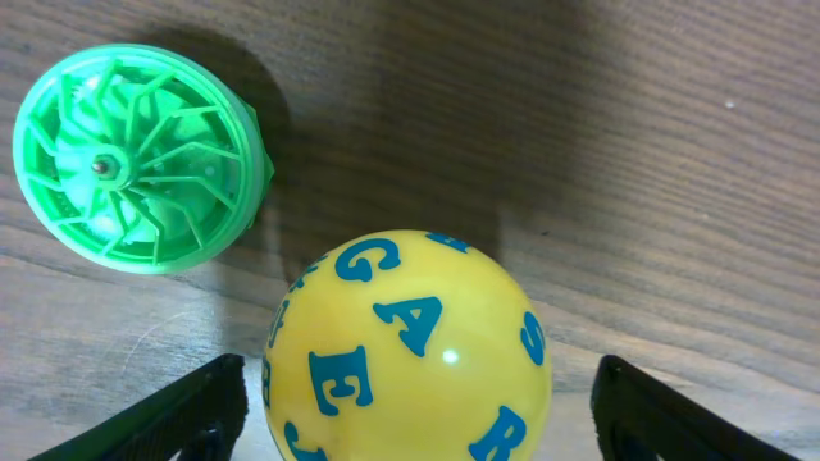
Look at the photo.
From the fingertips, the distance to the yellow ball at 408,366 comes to 2.7 centimeters.
